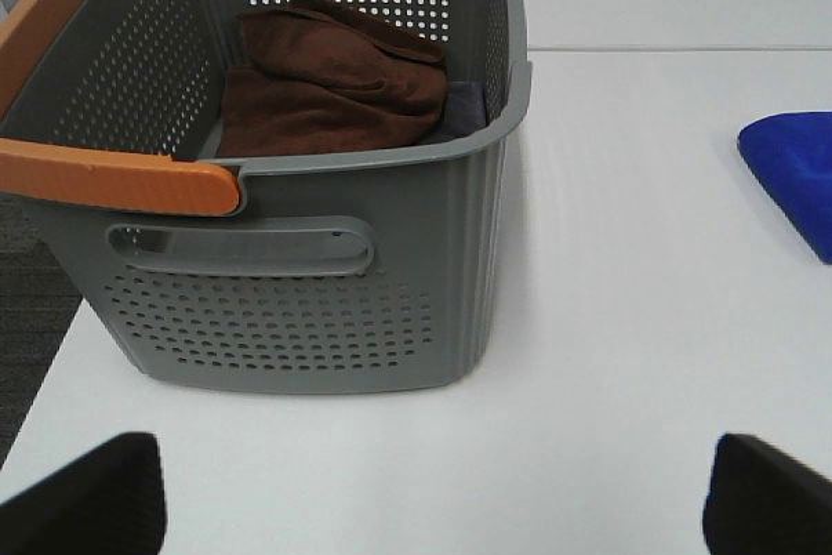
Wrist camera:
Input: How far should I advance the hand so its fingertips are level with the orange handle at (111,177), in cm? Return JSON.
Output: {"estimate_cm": 20.8}
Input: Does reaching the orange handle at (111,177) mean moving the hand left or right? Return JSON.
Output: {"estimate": "left"}
